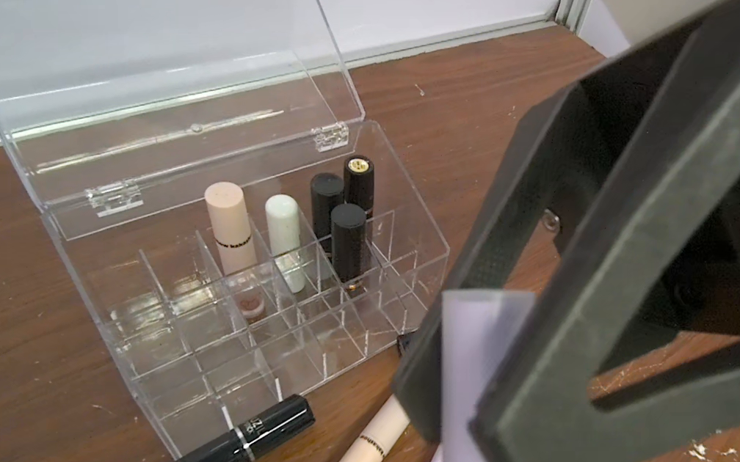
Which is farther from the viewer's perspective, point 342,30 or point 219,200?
point 342,30

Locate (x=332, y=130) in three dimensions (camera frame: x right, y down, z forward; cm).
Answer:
(-1.9, -5.6, 33.0)

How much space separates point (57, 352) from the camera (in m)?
0.336

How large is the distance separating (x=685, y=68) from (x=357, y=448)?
253 mm

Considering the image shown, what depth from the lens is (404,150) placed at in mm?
489

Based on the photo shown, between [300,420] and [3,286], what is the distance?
211mm

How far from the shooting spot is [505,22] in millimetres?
698

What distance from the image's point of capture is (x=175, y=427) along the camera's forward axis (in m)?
0.303

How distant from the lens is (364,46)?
2.009 feet

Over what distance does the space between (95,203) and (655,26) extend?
0.269m

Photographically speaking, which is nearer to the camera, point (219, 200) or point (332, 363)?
point (219, 200)

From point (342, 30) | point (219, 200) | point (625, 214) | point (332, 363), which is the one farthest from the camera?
point (342, 30)

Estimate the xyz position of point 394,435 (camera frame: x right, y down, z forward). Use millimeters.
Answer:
(15, 113, 283)

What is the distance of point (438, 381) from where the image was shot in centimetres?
8.6

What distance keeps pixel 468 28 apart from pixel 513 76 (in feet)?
0.347

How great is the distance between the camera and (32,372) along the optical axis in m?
0.328

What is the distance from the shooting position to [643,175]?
6.1 cm

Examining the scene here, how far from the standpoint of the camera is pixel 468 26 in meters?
0.673

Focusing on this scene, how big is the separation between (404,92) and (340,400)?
0.344 m

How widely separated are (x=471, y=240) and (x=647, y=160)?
1.60 inches

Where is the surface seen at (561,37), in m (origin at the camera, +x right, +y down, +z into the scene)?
(0.276, -0.257, 0.697)

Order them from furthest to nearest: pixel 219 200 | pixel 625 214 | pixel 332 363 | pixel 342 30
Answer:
1. pixel 342 30
2. pixel 332 363
3. pixel 219 200
4. pixel 625 214
